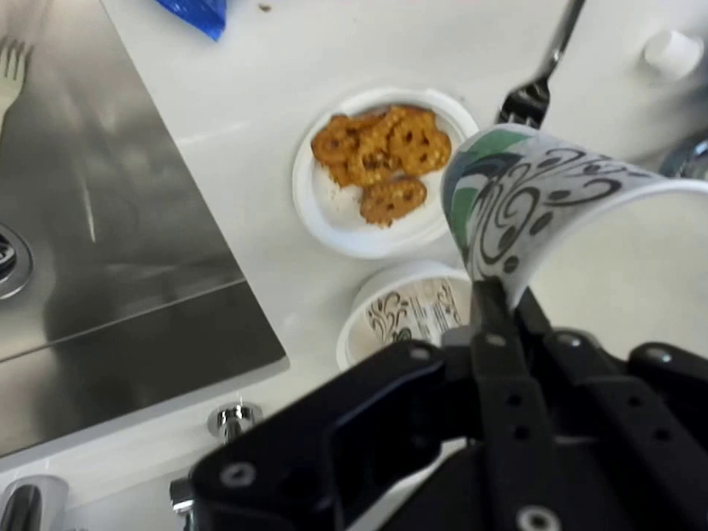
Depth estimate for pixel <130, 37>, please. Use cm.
Maybe 33.8 cm.
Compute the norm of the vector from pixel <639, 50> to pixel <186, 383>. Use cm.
About 51.4 cm.
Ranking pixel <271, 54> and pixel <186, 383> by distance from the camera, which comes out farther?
Pixel <186, 383> is deeper.
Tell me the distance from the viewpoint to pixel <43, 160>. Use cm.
The camera is 53.5 cm from pixel <43, 160>.
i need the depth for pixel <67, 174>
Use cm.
Around 54.9 cm.
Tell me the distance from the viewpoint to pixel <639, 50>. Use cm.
41.6 cm.
